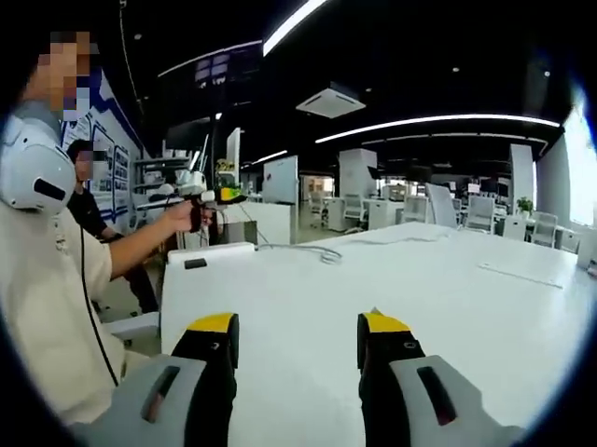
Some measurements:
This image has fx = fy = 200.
Euclidean point [247, 214]–the white table near [393, 298]: 1.79 m
the power strip near [207, 258] depth (from camera): 0.43 m
camera range gap the white table near [393, 298] over point [266, 379]: 0.13 m
more distant of point [392, 118] / point [247, 214]: point [392, 118]
depth of point [220, 302]: 0.25 m
camera range to point [331, 96]: 2.62 m
depth of point [154, 269]: 2.04 m
